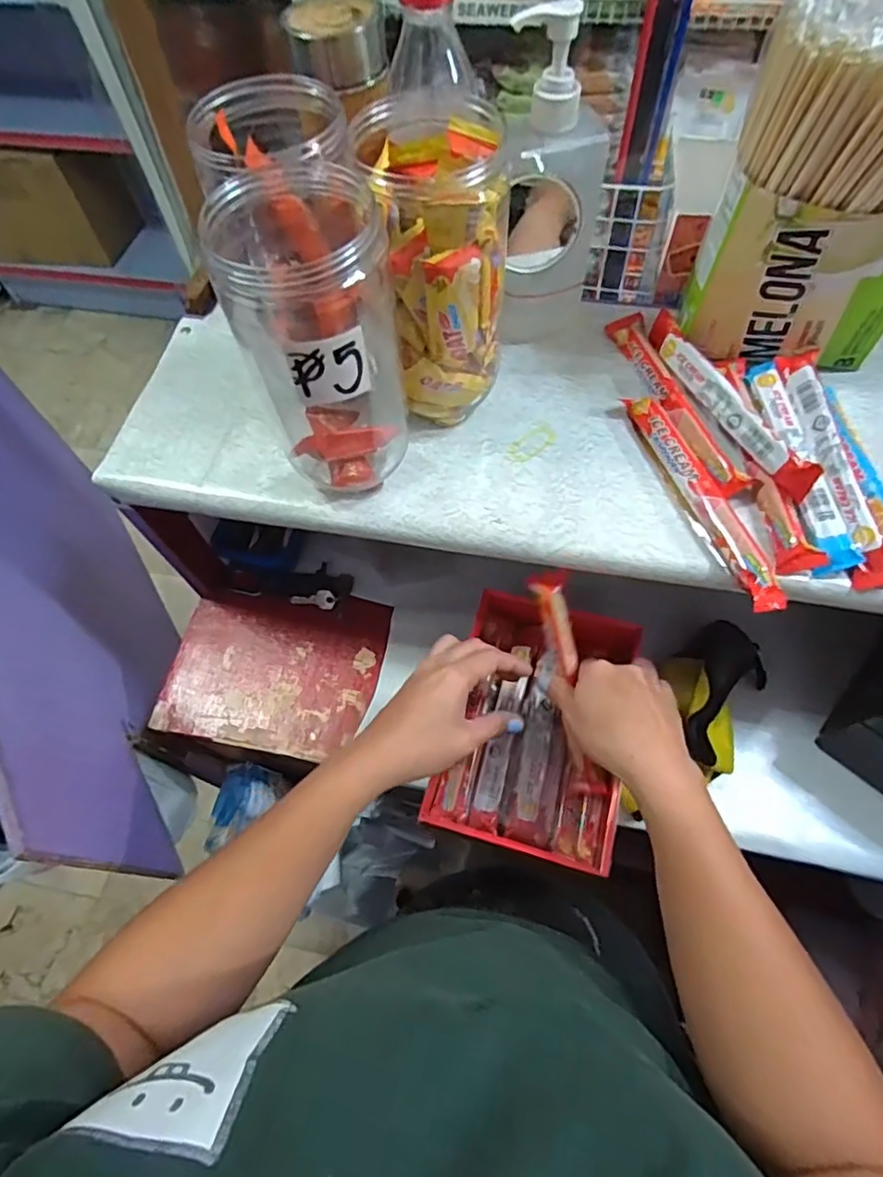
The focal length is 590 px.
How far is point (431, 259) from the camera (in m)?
0.36
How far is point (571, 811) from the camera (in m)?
0.48
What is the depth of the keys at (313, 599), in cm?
63.0
